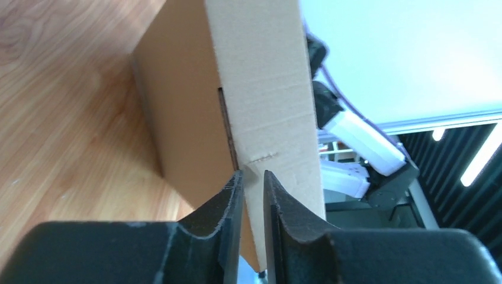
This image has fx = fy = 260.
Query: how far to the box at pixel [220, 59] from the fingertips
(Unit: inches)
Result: 2.7 in in a straight line.
